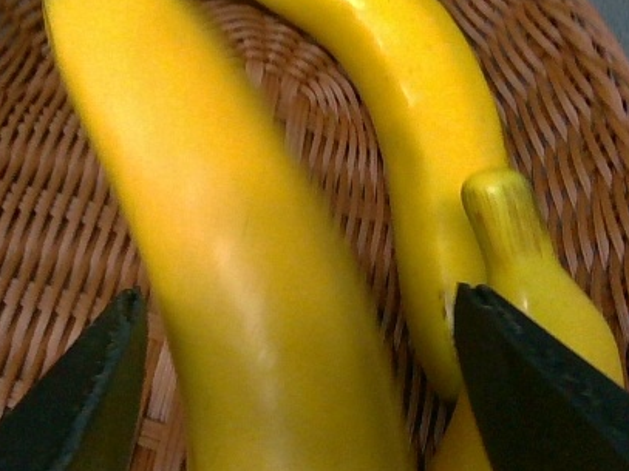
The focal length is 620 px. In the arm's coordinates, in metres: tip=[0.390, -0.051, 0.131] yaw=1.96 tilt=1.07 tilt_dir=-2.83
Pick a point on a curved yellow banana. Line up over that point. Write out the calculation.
Curved yellow banana: pixel (292, 399)
Going straight down, the gripper lands at: (256, 332)
Gap right in the picture: about 0.007 m
Gap up in the picture: about -0.012 m
Picture right, in the arm's axes = (cos(yaw), sin(yaw)) = (cos(1.96), sin(1.96)) = (-0.379, 0.925)
Picture up, in the arm's axes = (-sin(yaw), cos(yaw)) = (-0.925, -0.379)
Move = gap right * picture right + gap up * picture up = 0.007 * (-0.379, 0.925) + (-0.012) * (-0.925, -0.379) = (0.008, 0.011) m
Goal = tip + move = (0.390, -0.051) + (0.008, 0.011) = (0.398, -0.040) m
Length of the move = sqrt(0.008^2 + 0.011^2) = 0.014 m
Lined up before moving (within 0.02 m)? 0.014 < 0.02, so yes
